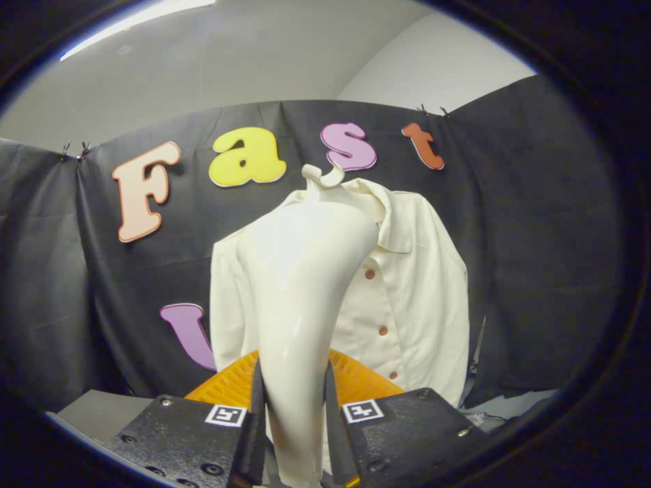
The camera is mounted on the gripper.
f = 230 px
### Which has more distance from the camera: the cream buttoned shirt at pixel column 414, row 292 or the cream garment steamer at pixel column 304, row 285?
The cream buttoned shirt

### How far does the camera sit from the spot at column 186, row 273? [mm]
Approximately 516 millimetres

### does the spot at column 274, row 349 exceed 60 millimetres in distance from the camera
Yes

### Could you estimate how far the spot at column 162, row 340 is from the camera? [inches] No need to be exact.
Approximately 19 inches

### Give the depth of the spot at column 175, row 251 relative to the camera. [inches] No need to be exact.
Approximately 20 inches

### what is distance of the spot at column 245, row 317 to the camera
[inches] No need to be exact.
Approximately 10 inches

